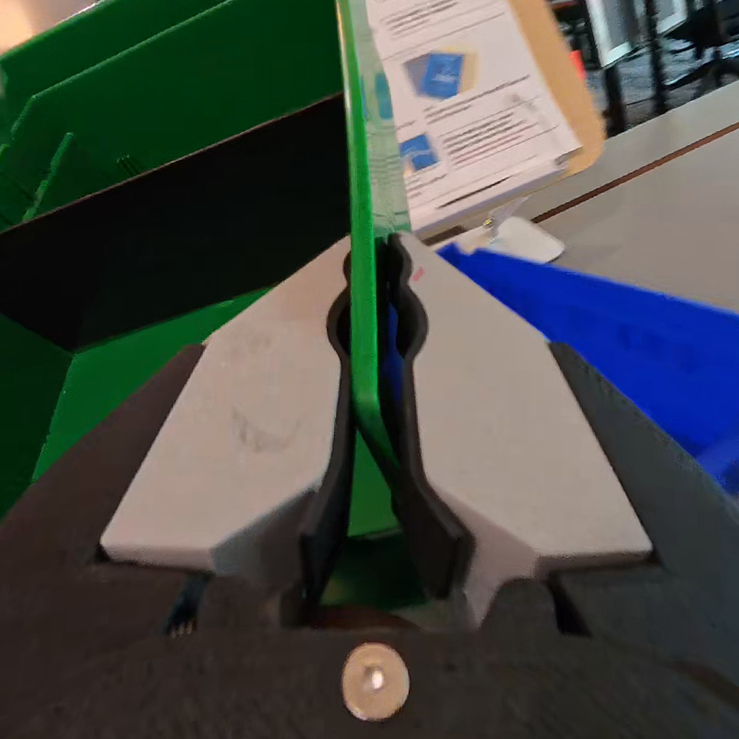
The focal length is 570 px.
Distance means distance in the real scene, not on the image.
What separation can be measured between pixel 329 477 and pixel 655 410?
38.9 cm

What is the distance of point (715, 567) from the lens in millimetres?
66

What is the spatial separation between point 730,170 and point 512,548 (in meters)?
0.783

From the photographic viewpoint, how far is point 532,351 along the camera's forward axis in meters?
0.094

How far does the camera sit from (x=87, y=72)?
0.949ft

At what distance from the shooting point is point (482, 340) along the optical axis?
0.095m

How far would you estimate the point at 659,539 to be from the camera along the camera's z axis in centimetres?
6.8

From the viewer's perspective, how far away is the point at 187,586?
0.216 feet

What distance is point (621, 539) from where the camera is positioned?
69 mm

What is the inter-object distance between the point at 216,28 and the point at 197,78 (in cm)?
3.2

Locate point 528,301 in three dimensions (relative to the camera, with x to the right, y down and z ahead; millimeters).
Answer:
(133, -59, 460)

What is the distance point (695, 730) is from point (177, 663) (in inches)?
1.75

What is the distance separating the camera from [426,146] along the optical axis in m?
0.561

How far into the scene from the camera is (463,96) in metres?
0.563

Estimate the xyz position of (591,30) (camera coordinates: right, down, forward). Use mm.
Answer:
(408, -617, 940)

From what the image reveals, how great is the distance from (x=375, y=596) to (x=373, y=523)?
0.140 feet

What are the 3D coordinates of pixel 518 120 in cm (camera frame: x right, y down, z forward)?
(16.1, -26.7, 56.6)
